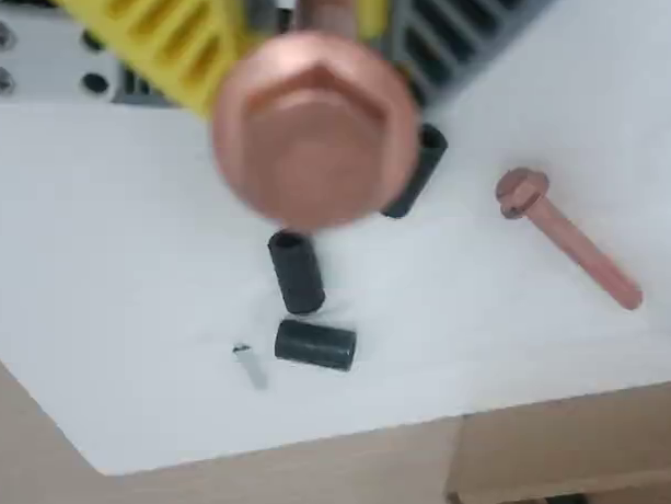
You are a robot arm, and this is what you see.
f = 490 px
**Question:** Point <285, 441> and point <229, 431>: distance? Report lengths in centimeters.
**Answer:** 3.5 centimeters.

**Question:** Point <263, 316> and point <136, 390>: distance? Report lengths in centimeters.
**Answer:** 9.9 centimeters.

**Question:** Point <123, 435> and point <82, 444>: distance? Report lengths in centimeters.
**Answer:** 3.0 centimeters.

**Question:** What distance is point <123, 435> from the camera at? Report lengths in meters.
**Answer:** 0.312 meters.

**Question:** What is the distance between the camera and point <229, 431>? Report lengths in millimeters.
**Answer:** 309 millimeters.

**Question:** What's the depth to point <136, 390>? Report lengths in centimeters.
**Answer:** 28.8 centimeters.

